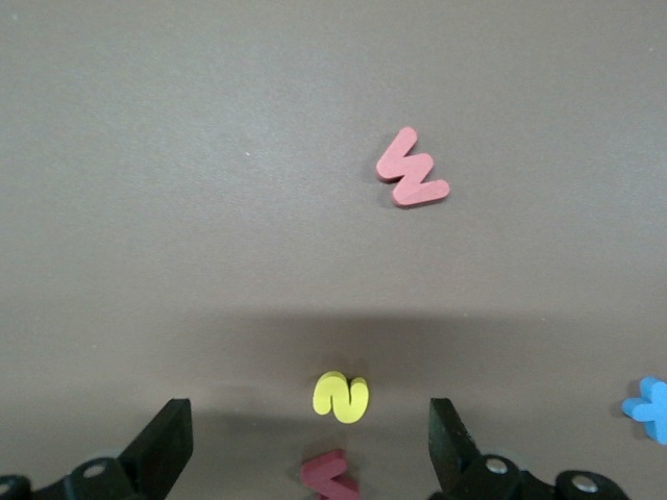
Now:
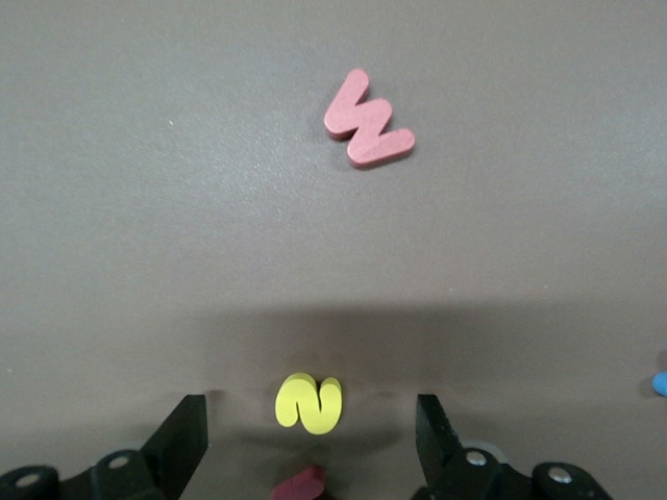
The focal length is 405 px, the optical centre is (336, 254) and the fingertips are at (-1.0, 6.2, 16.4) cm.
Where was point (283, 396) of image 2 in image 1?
[320, 389]
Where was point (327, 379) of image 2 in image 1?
[357, 378]
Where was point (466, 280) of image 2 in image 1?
[478, 307]
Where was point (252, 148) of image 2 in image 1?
[313, 181]
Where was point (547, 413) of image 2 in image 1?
[534, 420]
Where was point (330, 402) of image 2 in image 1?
[359, 397]
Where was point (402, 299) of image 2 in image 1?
[424, 317]
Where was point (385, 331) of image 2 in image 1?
[407, 342]
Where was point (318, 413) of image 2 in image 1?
[348, 406]
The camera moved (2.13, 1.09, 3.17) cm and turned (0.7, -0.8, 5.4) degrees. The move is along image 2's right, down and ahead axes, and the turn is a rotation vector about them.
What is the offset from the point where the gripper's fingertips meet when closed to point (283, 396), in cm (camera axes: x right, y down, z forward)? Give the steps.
Match in image 1: (320, 389)
Lens distortion: small
With the camera's turn undone = (320, 389) rotated by (-0.7, 0.8, -5.4) degrees = (339, 395)
Parallax in x = 339 − 283 = 56 px
Pixels from centre = 339 − 336 = 3 px
Depth = (focal length × move right − pixels from centre × move ahead) ÷ parallax = (405 × 2.13 − 3 × 3.17) ÷ 56 = (862.65 − 9.51) ÷ 56 = 853.14 ÷ 56 = 15.2 cm
Right of the camera = (x − centre x) × depth ÷ focal length = (283 − 336) × 15.2 ÷ 405 = -2.0 cm
Down from the camera = (y − centre y) × depth ÷ focal length = (396 − 254) × 15.2 ÷ 405 = 5.3 cm
From the fingertips = (right, down, depth) − fingertips = (-2.0, 5.3, 15.2) − (-1.0, 6.2, 16.4) = (-1.0, -0.9, -1.2) cm
Is that point where the fingertips would close? yes
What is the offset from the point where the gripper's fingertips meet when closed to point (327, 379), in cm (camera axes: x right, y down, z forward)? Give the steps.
Match in image 1: (357, 378)
Lens distortion: small
With the camera's turn undone = (357, 378) rotated by (-0.7, 0.8, -5.4) degrees = (375, 381)
Parallax in x = 375 − 327 = 48 px
Pixels from centre = 375 − 336 = 39 px
Depth = (focal length × move right − pixels from centre × move ahead) ÷ parallax = (405 × 2.13 − 39 × 3.17) ÷ 48 = (862.65 − 123.63) ÷ 48 = 739.02 ÷ 48 = 15.4 cm
Right of the camera = (x − centre x) × depth ÷ focal length = (327 − 336) × 15.4 ÷ 405 = -0.3 cm
Down from the camera = (y − centre y) × depth ÷ focal length = (379 − 254) × 15.4 ÷ 405 = 4.8 cm
From the fingertips = (right, down, depth) − fingertips = (-0.3, 4.8, 15.4) − (-1.0, 6.2, 16.4) = (0.7, -1.4, -1.0) cm
Is that point where the fingertips would close? maybe
